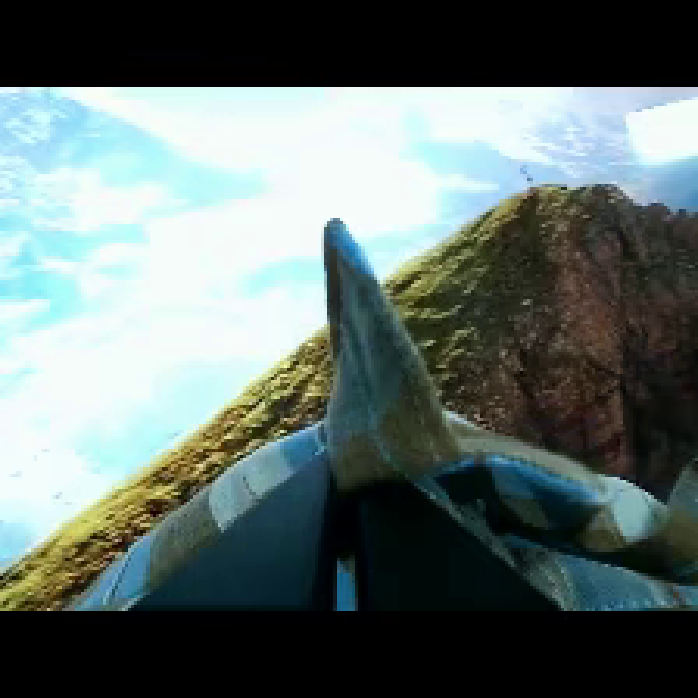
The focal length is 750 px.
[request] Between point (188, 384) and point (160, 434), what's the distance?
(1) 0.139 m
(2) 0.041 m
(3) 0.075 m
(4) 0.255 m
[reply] (2) 0.041 m
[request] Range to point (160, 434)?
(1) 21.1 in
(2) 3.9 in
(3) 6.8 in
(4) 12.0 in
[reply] (1) 21.1 in
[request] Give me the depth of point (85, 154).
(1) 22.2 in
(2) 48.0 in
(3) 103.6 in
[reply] (1) 22.2 in
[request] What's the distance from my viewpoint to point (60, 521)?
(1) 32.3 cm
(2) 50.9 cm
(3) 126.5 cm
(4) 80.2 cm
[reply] (2) 50.9 cm
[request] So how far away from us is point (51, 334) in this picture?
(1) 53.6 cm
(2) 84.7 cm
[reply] (1) 53.6 cm
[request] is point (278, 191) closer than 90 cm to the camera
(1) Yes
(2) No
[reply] (1) Yes
